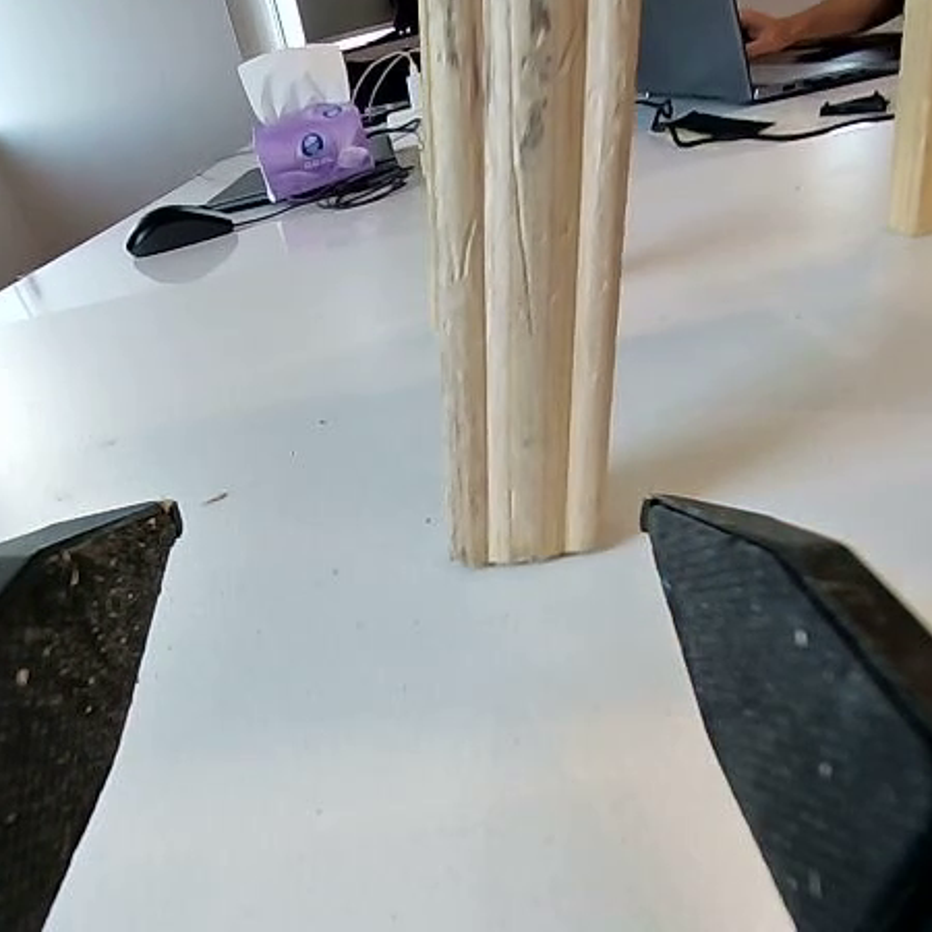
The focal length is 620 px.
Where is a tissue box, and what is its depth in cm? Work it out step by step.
Location: (309, 125)
Opposite edges: (258, 168), (364, 129)
Size in the image = sqrt((364 - 258)^2 + (168 - 129)^2) = 113 px
Physical size: about 11.9 cm
Distance = focal length * physical size / size in the image = 620 * 11.9 / 113 = 65.3 cm
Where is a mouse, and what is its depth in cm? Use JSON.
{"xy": [181, 226], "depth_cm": 65.3}
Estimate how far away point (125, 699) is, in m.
0.083
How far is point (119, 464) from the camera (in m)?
0.262
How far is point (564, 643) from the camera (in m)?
0.140
